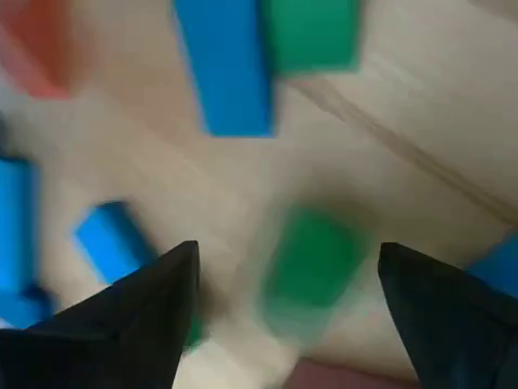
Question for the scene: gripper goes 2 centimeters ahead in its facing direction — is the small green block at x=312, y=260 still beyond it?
No
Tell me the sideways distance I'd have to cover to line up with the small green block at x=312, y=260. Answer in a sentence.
To line the gripper up with the small green block at x=312, y=260, it needs to move 0.7 centimeters right.
